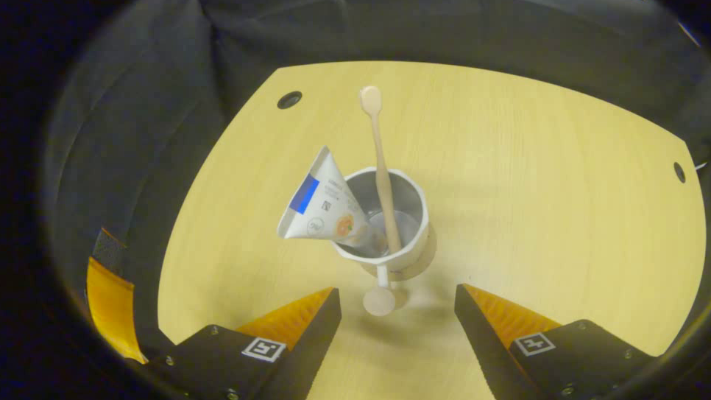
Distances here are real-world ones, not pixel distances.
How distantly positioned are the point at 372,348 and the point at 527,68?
66.9 centimetres

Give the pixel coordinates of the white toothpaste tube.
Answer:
(322, 205)

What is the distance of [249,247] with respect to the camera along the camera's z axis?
30.5 centimetres

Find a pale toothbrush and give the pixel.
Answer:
[380, 149]

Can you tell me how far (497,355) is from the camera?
2.63 inches

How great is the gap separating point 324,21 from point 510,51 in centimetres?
48.2

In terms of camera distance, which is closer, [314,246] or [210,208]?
[314,246]

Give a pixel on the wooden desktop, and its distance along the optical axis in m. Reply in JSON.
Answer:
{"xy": [550, 202], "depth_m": 0.221}

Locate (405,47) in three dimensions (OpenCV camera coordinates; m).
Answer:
(0.106, -0.436, 0.470)

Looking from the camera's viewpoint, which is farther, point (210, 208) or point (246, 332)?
point (210, 208)

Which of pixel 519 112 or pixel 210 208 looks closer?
pixel 519 112

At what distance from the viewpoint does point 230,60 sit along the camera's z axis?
0.55 metres

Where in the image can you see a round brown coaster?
[422,261]

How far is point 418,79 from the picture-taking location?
37.2 centimetres

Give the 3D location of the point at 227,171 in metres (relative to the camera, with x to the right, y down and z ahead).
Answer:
(-0.237, -0.056, 0.384)

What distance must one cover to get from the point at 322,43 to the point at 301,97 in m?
0.29

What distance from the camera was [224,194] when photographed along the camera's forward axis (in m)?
0.36

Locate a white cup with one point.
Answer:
(406, 198)

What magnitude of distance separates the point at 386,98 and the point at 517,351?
1.331ft

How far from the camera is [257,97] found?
0.47m

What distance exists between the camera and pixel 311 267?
0.27m

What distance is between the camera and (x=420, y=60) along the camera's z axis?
1.592ft
